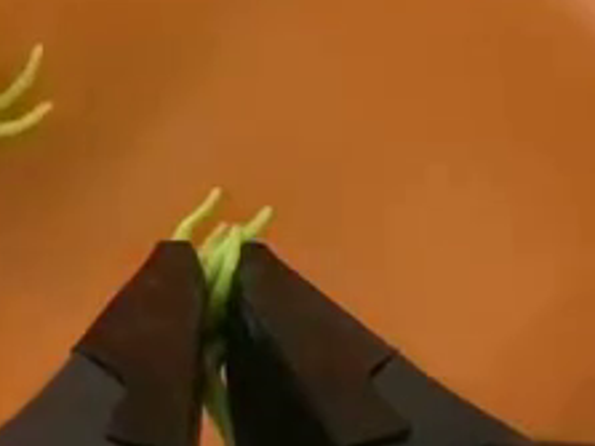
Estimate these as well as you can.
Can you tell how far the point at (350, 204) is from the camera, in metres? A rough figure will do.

Depth: 0.12 metres.

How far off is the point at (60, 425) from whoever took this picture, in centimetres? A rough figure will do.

Looks like 6 centimetres.

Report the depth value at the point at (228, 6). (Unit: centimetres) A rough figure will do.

Depth: 11 centimetres.

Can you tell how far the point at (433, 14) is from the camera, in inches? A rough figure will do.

Close to 5 inches.

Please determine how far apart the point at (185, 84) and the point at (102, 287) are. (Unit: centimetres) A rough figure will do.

About 3 centimetres.

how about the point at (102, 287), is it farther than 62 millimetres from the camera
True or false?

True.

